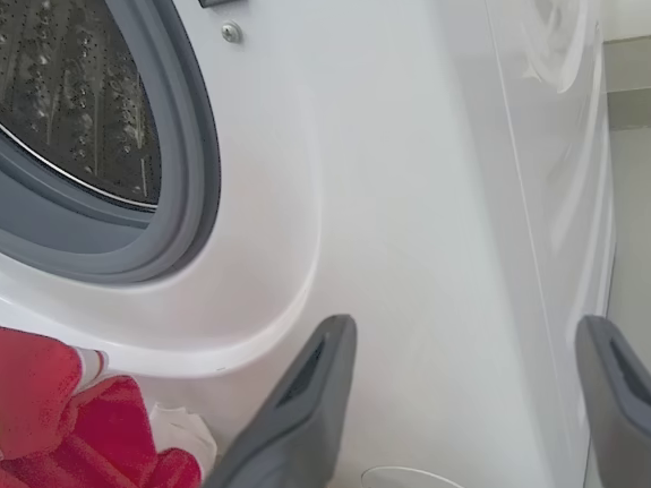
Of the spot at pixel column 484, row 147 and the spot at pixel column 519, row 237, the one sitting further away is the spot at pixel column 519, row 237.
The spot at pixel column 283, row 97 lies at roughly twenty-five centimetres from the camera.
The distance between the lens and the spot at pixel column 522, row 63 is twenty-five centimetres.
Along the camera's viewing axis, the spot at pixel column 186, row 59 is twenty-six centimetres out.
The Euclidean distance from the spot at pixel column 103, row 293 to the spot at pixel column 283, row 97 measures twenty-six centimetres.
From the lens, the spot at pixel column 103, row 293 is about forty-four centimetres away.
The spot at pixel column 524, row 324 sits twenty-six centimetres from the camera.
